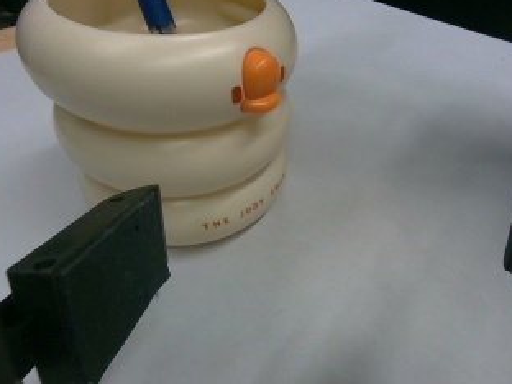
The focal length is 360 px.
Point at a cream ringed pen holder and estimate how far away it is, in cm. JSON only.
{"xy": [173, 104], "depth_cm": 11.5}
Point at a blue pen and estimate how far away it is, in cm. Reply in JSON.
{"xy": [160, 10], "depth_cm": 15.4}
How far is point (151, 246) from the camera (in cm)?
7.8
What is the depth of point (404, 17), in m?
0.443
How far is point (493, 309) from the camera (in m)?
0.166
